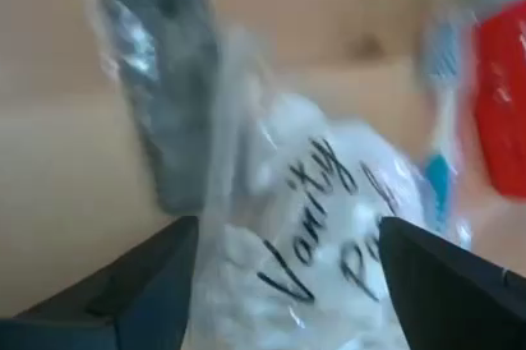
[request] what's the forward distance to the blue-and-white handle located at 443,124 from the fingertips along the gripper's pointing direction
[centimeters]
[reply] 9.8
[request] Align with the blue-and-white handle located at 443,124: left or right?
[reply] right
